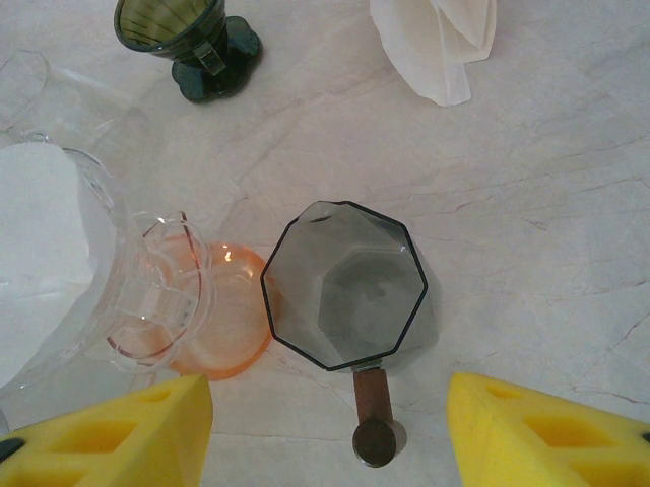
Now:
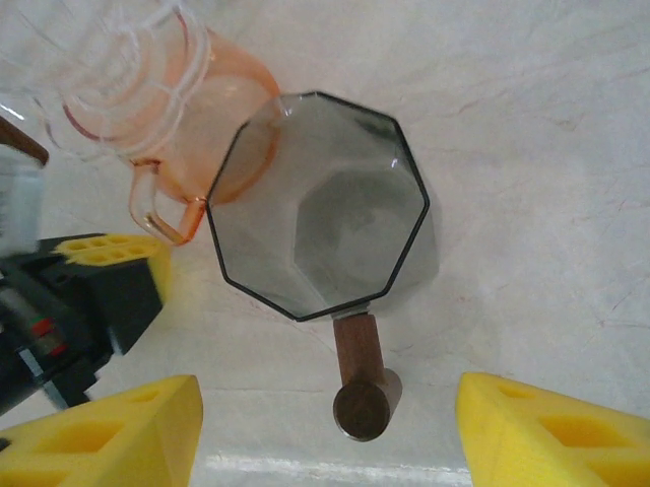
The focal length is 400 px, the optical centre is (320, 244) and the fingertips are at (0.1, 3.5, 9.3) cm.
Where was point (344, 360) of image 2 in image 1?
[361, 404]
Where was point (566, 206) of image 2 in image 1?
[541, 289]
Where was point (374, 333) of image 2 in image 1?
[385, 384]
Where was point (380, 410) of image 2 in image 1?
[389, 442]
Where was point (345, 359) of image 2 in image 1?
[362, 403]
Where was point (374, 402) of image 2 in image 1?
[384, 436]
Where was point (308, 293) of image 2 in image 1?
[329, 352]
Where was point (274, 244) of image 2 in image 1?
[303, 309]
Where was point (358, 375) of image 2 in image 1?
[372, 416]
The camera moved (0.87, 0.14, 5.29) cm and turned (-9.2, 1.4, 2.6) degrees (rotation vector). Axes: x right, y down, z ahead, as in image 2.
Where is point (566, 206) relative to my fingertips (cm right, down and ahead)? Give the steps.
Match in image 1: (541, 289)
Lens distortion: small
Corrected for the turn = (541, 289) rotated by (9.2, -1.4, -2.6) degrees = (528, 215)
Shift in x = 528 - 566 = -38 px
Pixels from centre = 528 - 320 = 208 px
Depth = (focal length * move right - pixels from centre * move ahead) / shift = (400 * 0.87 - 208 * 5.29) / (-38) = (348 - 1100.32) / (-38) = -752.32 / (-38) = 19.8 cm
Right of the camera = (x - centre x) * depth / focal length = (566 - 320) * 19.8 / 400 = 12.2 cm
Down from the camera = (y - centre y) * depth / focal length = (206 - 244) * 19.8 / 400 = -1.9 cm
From the fingertips = (right, down, depth) - fingertips = (12.2, -1.9, 19.8) - (0.1, 3.5, 9.3) = (12.1, -5.4, 10.5) cm
Would the fingertips close on that exact spot? no
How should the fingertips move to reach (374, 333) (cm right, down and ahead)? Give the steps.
Match in image 1: (385, 384)
Lens distortion: small
Corrected for the turn = (385, 384) rotated by (9.2, -1.4, -2.6) degrees = (377, 312)
Shift in y = 312 - 333 = -21 px
Pixels from centre = 312 - 244 = 68 px
Depth = (focal length * move down - pixels from centre * move ahead) / shift = (400 * 0.14 - 68 * 5.29) / (-21) = (56 - 359.72) / (-21) = -303.72 / (-21) = 14.5 cm
Right of the camera = (x - centre x) * depth / focal length = (374 - 320) * 14.5 / 400 = 2.0 cm
Down from the camera = (y - centre y) * depth / focal length = (333 - 244) * 14.5 / 400 = 3.2 cm
From the fingertips = (right, down, depth) - fingertips = (2.0, 3.2, 14.5) - (0.1, 3.5, 9.3) = (1.9, -0.3, 5.2) cm
Would the fingertips close on that exact spot? no
